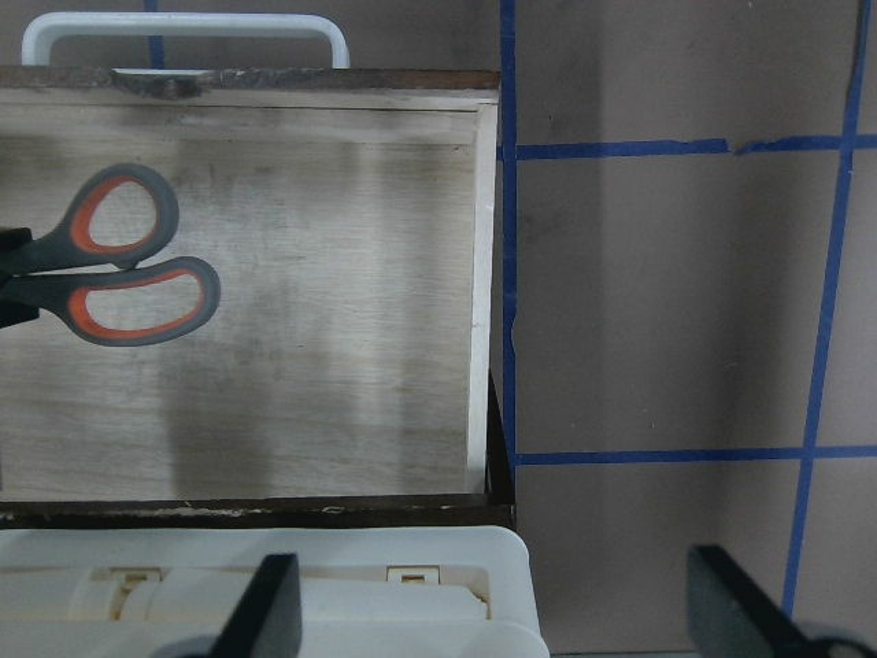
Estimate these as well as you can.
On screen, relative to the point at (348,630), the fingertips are higher.
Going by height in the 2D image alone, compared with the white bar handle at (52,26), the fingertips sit lower.
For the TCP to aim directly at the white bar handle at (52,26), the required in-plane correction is 21.0 cm left and 19.4 cm up.
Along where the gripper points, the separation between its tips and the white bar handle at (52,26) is 17.8 cm.
